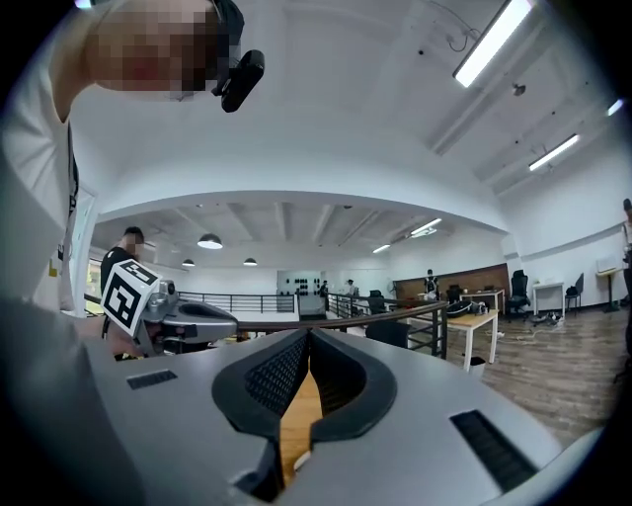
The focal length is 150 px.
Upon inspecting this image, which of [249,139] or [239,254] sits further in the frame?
[239,254]

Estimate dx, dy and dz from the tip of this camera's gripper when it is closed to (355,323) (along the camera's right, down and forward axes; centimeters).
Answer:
(35.1, 53.5, 105.1)

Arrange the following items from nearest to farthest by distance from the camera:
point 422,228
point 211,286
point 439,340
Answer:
point 439,340, point 422,228, point 211,286

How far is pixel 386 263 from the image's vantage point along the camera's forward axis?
6852 millimetres

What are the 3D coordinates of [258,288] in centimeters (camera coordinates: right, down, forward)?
(-240.6, 148.4, 604.9)

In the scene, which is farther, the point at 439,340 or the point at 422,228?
the point at 422,228

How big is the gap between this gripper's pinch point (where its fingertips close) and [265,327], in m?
1.17

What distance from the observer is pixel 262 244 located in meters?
6.30

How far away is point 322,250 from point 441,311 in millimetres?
5484

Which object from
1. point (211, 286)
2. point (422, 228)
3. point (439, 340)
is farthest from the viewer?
point (211, 286)

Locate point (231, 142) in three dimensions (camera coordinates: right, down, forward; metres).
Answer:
(-0.963, -1.279, 1.366)

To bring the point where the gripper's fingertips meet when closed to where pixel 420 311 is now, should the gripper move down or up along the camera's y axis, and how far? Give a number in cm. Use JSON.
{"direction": "down", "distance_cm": 53.3}

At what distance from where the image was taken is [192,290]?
545.2 centimetres

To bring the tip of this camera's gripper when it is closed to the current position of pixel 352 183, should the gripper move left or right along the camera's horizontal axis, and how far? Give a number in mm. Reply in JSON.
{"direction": "right", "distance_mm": 383}

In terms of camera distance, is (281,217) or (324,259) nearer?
(281,217)

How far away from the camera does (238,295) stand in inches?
227.18

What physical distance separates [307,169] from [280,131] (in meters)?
0.69

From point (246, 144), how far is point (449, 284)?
6088 mm

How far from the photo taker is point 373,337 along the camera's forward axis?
840 mm

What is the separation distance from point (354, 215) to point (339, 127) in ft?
9.97

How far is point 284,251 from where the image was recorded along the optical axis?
21.071 ft

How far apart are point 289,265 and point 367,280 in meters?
3.60

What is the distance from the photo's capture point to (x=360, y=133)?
163.5 centimetres

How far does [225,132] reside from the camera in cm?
139.4

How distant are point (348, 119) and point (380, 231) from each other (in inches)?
168.63

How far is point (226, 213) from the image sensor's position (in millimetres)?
3976

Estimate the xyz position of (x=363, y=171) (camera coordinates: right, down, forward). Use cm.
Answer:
(53.9, -89.8, 148.0)
